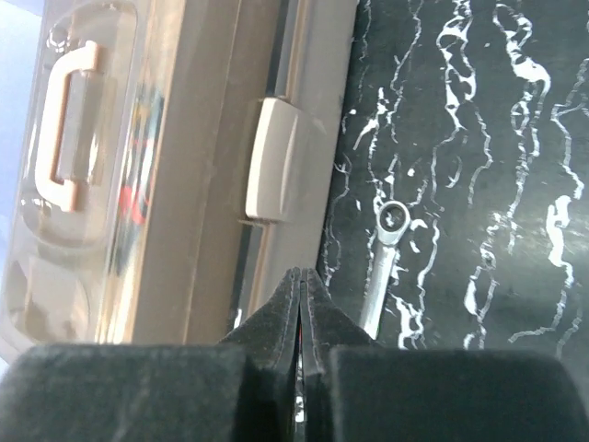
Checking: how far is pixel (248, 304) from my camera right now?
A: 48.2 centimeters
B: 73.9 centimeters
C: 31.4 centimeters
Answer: C
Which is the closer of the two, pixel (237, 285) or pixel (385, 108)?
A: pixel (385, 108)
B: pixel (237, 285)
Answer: B
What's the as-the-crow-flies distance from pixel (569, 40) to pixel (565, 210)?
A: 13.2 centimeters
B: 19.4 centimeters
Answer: A
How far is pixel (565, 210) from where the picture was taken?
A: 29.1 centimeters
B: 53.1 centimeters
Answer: A
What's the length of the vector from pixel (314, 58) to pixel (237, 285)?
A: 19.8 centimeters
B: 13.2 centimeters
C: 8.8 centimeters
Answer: A
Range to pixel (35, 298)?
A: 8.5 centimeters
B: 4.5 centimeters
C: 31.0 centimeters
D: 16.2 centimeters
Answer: C
